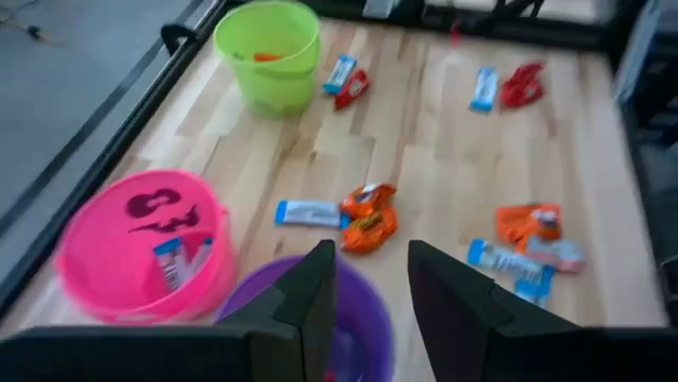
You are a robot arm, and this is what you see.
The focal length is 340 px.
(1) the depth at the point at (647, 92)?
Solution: 25.0 in
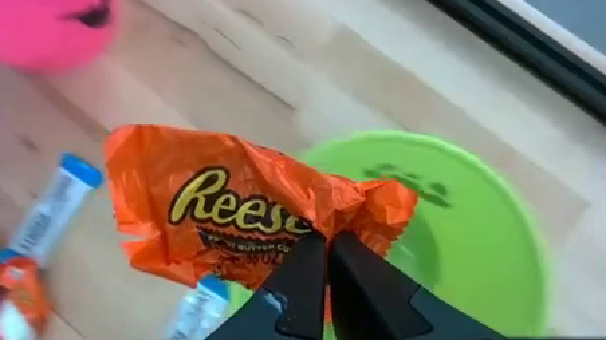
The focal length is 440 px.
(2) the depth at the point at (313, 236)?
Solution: 4.0 in
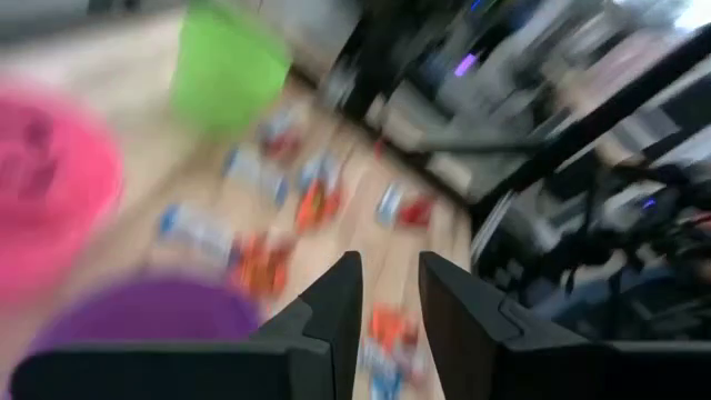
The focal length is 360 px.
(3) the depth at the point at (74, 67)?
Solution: 17.5 in
